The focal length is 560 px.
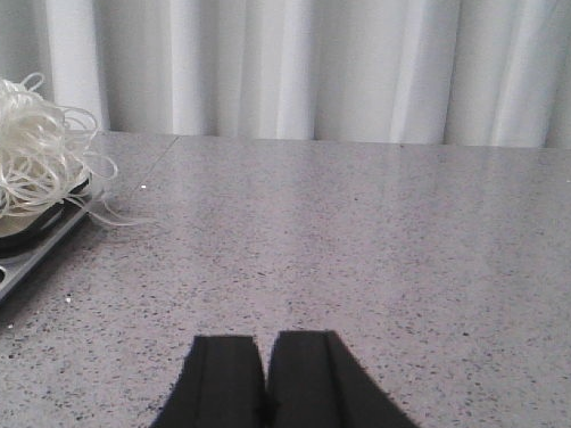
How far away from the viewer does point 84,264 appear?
1.217 ft

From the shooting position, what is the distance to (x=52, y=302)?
325 mm

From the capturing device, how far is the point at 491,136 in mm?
728

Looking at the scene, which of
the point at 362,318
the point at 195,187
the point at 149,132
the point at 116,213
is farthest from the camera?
the point at 149,132

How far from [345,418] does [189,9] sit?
64.9 centimetres

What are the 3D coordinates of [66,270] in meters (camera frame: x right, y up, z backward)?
(-0.144, -0.037, -0.363)

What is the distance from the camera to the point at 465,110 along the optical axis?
723mm

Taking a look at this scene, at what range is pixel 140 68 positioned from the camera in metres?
0.712

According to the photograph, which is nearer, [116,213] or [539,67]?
[116,213]

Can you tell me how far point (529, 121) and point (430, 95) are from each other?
129 mm

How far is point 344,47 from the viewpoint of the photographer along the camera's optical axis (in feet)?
2.275

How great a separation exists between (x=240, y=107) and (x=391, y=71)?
7.56 inches

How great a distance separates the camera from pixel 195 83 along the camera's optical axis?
696mm

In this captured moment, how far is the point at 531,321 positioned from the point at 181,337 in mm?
208

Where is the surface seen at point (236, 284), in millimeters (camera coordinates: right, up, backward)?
(-32, -45, -361)

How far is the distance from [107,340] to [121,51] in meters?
0.498

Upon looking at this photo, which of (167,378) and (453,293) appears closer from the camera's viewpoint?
(167,378)

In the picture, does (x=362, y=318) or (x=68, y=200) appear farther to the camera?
(x=68, y=200)

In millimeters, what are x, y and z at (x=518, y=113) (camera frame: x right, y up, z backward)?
(285, 124, -715)

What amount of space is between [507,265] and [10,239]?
336 mm

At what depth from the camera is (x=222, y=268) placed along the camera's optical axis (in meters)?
0.379

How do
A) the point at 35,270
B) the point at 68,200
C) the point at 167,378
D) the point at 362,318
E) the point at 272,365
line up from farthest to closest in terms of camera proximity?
the point at 68,200
the point at 35,270
the point at 362,318
the point at 167,378
the point at 272,365

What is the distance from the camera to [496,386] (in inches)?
11.24
